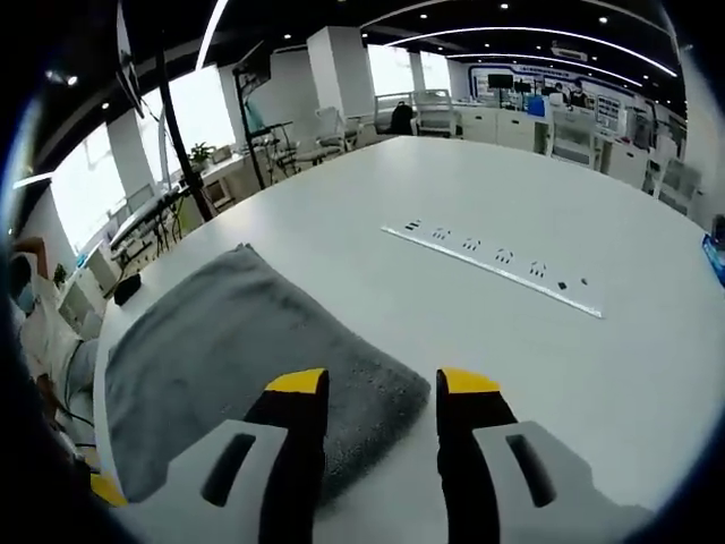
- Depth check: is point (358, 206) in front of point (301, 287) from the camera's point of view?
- no
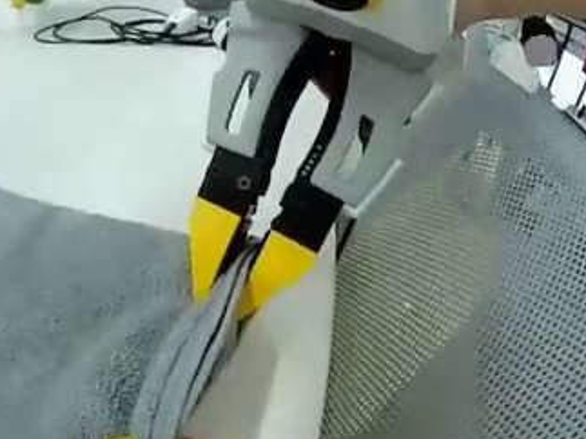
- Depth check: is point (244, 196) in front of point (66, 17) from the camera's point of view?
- yes
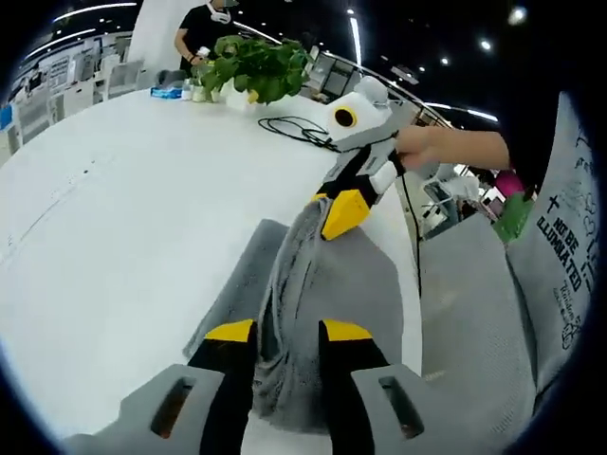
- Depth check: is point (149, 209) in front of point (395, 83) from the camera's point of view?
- yes
